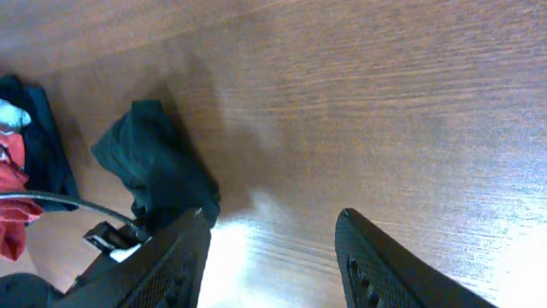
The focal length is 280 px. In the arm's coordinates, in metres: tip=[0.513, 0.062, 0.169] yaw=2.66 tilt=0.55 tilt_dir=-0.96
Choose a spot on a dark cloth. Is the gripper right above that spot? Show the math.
Dark cloth: at (141, 150)
Going straight down, the gripper lands at: (367, 160)
Offset right in the image ≈ -0.230 m
Offset up in the image ≈ -0.002 m
Image right, in the arm's axes = (cos(yaw), sin(yaw)) = (cos(2.66), sin(2.66)) = (-0.886, 0.463)
Image up, in the arm's axes = (-sin(yaw), cos(yaw)) = (-0.463, -0.886)
Move = offset right × image right + offset up × image up = -0.230 × (-0.886, 0.463) + (-0.002) × (-0.463, -0.886) = (0.205, -0.105) m
Goal = tip + move = (0.513, 0.062) + (0.205, -0.105) = (0.718, -0.043) m
Length of the move = √(0.205² + (-0.105)²) = 0.230 m
Lined up (within 0.02 m)? 0.230 ≥ 0.02, so no
